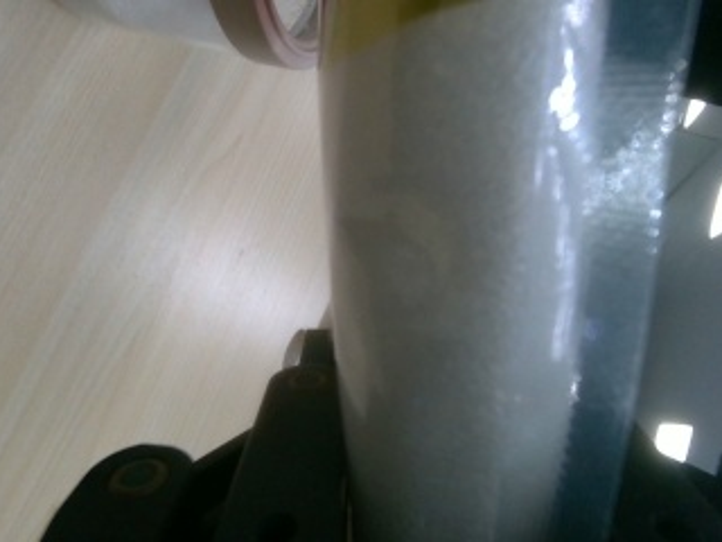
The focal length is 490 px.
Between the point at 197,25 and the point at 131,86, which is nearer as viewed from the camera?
the point at 197,25

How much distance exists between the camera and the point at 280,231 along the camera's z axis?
428 mm

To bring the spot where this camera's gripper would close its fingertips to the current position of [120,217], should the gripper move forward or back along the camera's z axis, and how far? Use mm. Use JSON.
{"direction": "forward", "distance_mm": 133}

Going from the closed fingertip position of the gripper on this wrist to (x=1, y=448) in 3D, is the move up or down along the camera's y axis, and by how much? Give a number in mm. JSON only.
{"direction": "down", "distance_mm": 75}

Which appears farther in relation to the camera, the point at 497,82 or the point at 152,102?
the point at 152,102

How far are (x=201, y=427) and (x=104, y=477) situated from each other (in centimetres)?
37.9

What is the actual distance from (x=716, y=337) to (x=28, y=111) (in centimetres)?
296.3

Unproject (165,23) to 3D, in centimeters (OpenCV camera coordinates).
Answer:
(-6.6, -8.4, 16.5)

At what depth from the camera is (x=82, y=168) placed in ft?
0.700

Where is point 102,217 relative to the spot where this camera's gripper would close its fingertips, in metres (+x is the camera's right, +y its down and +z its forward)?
(-0.132, -0.032, 0.122)

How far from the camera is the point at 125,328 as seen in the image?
27.5 centimetres

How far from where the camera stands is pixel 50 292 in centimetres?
21.9

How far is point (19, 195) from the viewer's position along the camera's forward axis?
0.622ft

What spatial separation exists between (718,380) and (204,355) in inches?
109.43

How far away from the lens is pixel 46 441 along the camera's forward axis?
0.247 meters

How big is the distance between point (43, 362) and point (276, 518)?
223 mm

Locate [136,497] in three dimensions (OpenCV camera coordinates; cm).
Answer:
(-2.6, 2.7, 5.8)

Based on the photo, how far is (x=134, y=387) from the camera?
0.989 feet

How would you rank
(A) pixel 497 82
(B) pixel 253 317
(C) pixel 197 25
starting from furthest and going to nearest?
(B) pixel 253 317 > (C) pixel 197 25 > (A) pixel 497 82

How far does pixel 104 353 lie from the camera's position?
0.266 metres

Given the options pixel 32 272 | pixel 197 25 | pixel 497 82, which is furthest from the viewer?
pixel 32 272

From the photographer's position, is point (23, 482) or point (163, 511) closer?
point (163, 511)

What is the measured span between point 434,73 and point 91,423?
294 mm

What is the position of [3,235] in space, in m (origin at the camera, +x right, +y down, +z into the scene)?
(-0.139, -0.014, 0.189)

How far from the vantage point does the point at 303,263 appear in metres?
0.501

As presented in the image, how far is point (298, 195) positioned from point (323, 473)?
38.9cm

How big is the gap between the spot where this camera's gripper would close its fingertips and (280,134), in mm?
285
